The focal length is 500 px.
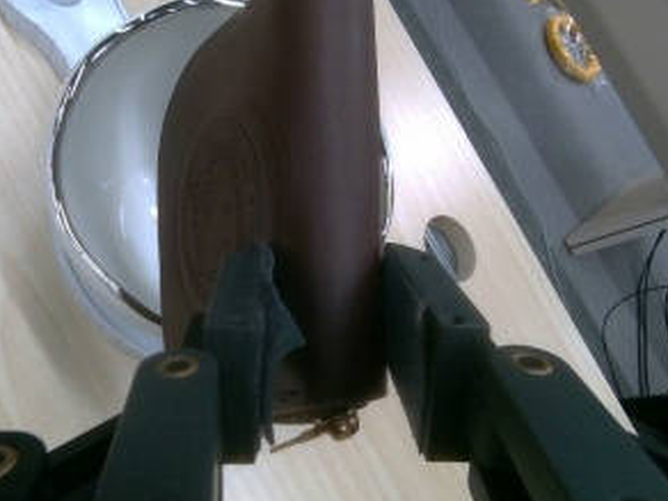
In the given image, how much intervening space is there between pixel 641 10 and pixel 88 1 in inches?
54.00

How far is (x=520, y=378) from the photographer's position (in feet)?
0.22

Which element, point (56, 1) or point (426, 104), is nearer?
point (56, 1)

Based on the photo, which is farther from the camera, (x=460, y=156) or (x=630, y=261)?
(x=630, y=261)

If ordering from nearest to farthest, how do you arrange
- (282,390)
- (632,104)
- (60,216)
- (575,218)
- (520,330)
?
(282,390) < (60,216) < (520,330) < (632,104) < (575,218)

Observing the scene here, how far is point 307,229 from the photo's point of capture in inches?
3.40

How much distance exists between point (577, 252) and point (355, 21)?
5.743 ft

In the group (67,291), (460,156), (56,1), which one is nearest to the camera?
(67,291)

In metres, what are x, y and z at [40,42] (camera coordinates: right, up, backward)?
(-0.148, 0.105, -0.236)

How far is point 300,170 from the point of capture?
0.09 m

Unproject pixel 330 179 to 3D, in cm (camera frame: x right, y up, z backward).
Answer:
(-0.1, 1.2, -8.6)

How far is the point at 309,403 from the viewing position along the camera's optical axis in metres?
0.09

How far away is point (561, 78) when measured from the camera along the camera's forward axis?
6.554ft

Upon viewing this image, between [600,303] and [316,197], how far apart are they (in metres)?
1.77

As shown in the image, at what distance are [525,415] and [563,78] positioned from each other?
2.23 meters

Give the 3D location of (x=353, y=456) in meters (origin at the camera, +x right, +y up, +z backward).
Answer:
(0.010, -0.111, -0.270)

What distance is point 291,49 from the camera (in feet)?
0.29

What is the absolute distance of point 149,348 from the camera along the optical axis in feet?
0.70

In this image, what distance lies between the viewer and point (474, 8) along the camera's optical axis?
5.964ft

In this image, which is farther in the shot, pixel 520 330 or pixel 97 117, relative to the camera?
pixel 520 330

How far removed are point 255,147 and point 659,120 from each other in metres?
1.51

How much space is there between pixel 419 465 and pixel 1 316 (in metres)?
0.23

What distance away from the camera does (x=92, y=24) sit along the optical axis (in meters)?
0.24
